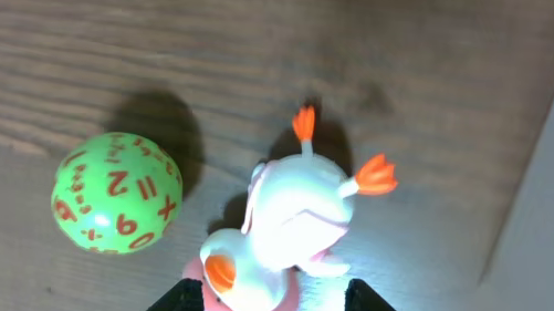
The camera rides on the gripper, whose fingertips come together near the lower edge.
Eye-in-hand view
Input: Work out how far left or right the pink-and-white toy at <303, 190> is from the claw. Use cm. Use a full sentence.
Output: Measured sideways from the fingers, the position of the pink-and-white toy at <303, 190> is 1.8 cm to the right.
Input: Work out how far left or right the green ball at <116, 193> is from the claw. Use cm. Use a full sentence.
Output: Measured sideways from the fingers, the position of the green ball at <116, 193> is 7.0 cm to the left.
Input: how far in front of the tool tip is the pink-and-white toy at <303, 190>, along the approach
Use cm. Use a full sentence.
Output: The approach-axis offset between the TCP and the pink-and-white toy at <303, 190> is 7.9 cm.
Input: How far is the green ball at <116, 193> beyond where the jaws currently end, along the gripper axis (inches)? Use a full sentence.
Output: Ignoring sideways offset, the green ball at <116, 193> is ahead of the fingertips along the gripper's axis by 3.0 in.
